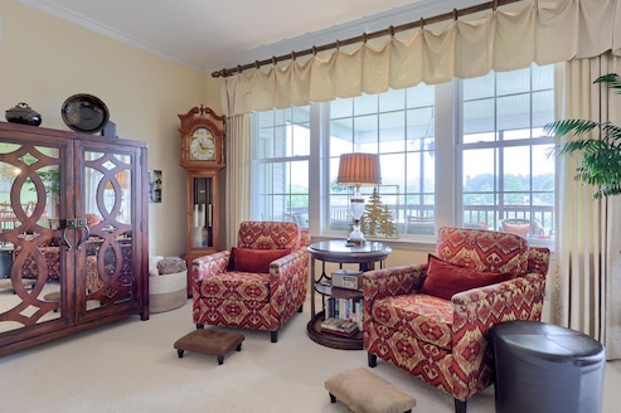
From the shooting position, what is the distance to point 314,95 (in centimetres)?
365

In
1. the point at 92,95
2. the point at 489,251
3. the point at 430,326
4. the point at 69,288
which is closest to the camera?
the point at 430,326

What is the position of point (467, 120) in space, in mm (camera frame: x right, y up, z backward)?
(1407, 768, -3082)

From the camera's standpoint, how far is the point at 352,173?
9.34ft

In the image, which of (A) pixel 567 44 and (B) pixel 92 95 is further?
(B) pixel 92 95

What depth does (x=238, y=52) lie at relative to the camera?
418 centimetres

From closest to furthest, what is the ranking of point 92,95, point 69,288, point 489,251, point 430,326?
point 430,326, point 489,251, point 69,288, point 92,95

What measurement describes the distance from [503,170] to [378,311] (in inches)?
66.8

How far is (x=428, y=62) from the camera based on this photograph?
120 inches

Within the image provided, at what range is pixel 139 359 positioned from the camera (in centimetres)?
252

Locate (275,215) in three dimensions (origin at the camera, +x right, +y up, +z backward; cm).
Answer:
(-43, -12, -432)

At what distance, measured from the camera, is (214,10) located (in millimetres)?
3235

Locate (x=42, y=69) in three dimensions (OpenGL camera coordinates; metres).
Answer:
(-2.33, 1.19, -3.11)

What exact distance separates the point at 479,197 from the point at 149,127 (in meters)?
3.52

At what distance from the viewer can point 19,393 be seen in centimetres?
210

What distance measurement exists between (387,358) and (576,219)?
1702 mm

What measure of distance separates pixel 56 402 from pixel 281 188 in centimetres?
284

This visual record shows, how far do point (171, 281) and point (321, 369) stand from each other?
2.01 meters

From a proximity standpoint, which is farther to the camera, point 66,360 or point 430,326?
point 66,360

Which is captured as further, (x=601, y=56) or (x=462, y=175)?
(x=462, y=175)

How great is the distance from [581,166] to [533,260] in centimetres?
82

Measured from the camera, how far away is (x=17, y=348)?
2516mm

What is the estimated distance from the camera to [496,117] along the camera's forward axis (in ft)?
9.68
